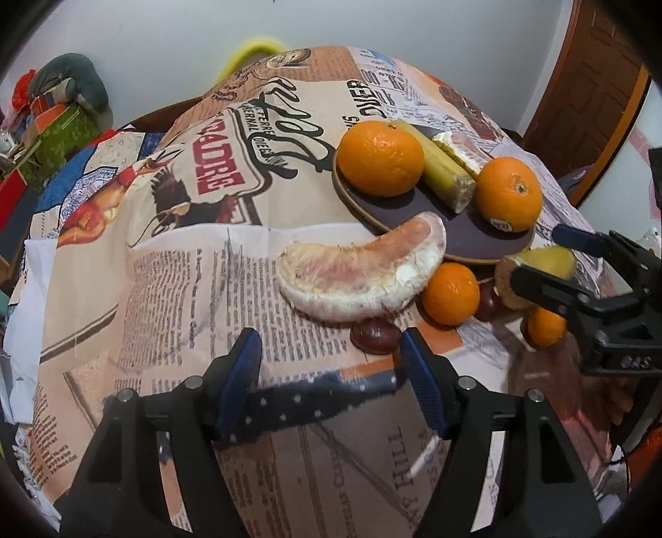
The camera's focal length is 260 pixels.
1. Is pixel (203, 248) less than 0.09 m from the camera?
No
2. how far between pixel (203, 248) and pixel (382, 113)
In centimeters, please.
The distance is about 30.8 cm.
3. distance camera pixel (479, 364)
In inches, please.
About 4.8 in.
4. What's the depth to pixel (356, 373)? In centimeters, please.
Its depth is about 11.9 cm.
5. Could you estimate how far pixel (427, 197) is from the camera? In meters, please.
Somewhere near 0.200 m.
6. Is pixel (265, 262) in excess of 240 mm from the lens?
No
